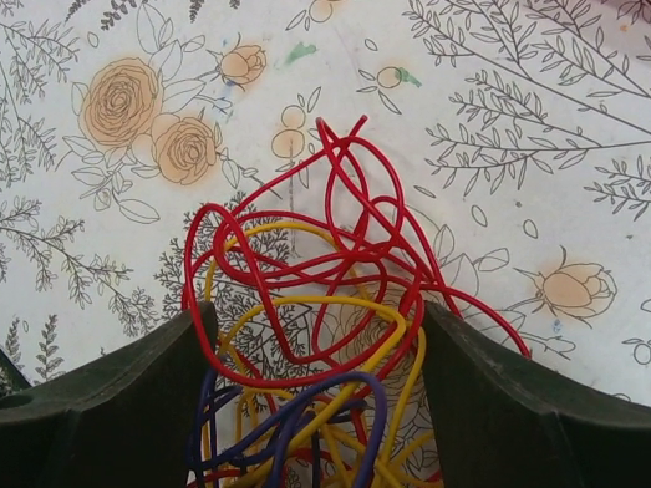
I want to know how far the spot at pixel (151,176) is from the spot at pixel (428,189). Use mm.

Around 108 millimeters.

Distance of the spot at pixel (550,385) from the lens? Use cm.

Around 8.3 centimeters.

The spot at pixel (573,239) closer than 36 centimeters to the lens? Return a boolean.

True

